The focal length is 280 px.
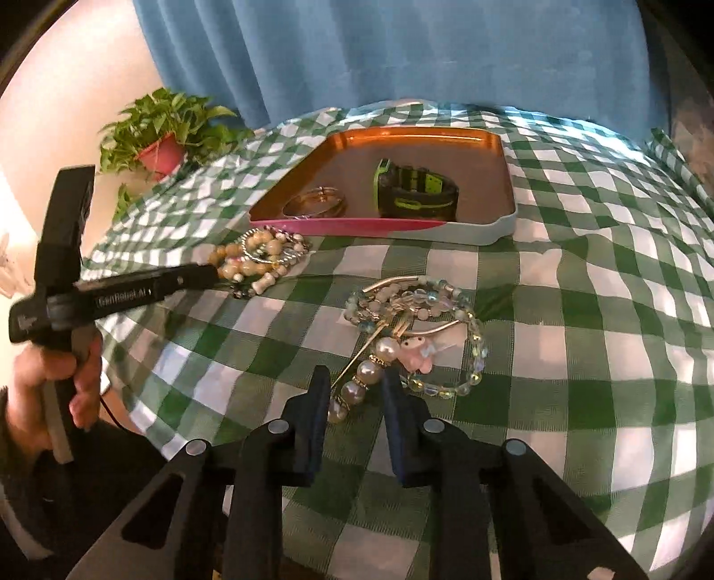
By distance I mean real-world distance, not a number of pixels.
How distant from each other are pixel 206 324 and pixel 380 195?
6.53 inches

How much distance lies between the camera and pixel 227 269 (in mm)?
209

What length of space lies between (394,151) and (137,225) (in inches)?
21.19

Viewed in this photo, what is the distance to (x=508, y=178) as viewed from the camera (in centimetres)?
20.1

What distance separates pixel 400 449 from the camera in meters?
0.066

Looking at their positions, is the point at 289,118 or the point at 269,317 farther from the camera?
the point at 289,118

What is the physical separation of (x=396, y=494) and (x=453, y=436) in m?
0.052

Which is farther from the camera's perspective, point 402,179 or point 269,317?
point 402,179

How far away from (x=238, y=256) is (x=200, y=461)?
194 millimetres

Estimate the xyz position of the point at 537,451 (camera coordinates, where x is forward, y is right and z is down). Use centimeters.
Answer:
(8.7, 7.9, 6.4)

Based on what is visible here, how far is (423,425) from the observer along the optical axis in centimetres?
7.4

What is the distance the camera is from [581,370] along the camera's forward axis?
0.101m

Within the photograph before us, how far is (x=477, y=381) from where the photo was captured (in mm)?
118

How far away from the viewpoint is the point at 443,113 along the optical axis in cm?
42.0

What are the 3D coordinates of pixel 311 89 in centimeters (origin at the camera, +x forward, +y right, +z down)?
(51.2, -10.8, -52.0)

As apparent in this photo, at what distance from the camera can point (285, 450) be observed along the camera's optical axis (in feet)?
0.216

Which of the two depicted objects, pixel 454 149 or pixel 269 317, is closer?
pixel 269 317
